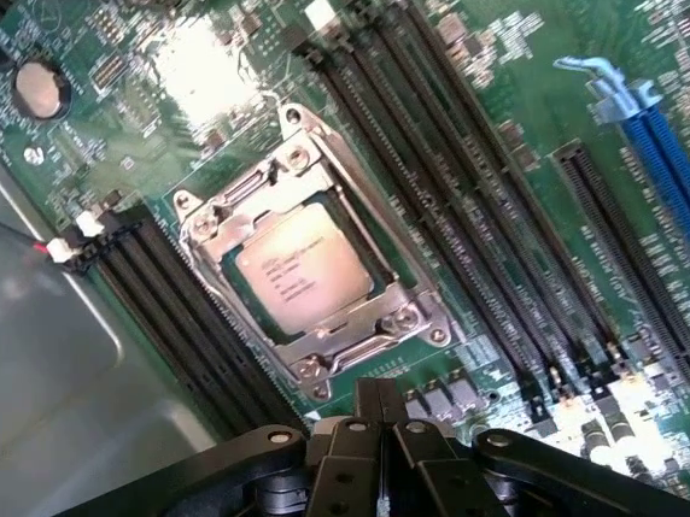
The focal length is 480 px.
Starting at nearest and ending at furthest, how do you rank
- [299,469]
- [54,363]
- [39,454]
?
1. [299,469]
2. [39,454]
3. [54,363]

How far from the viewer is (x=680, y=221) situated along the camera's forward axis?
14.1 cm

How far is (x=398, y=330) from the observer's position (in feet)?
0.577

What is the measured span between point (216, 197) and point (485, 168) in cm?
9.6

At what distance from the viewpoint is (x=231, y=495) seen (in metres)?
0.091

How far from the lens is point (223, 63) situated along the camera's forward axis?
6.55 inches

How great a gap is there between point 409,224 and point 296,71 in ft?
0.213

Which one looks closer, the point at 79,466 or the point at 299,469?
the point at 299,469

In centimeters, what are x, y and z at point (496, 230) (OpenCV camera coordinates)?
(5.0, -0.9, 15.9)

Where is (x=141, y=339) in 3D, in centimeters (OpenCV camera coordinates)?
(-9.2, 3.7, 21.2)

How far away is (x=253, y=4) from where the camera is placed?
6.22 inches

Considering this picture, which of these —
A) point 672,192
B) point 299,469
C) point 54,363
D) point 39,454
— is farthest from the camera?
point 54,363

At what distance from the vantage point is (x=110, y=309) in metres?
0.210

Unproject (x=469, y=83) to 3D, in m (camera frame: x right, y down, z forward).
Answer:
(0.039, -0.055, 0.150)

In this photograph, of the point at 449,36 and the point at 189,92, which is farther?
the point at 189,92

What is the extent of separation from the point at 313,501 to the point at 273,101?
0.432 feet

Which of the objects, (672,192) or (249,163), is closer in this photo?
(672,192)

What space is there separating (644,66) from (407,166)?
2.92 inches

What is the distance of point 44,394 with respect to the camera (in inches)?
6.69

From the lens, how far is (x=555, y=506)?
0.294 feet

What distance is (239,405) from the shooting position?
20.8 centimetres

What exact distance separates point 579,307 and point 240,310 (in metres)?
0.125

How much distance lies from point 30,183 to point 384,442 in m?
0.186
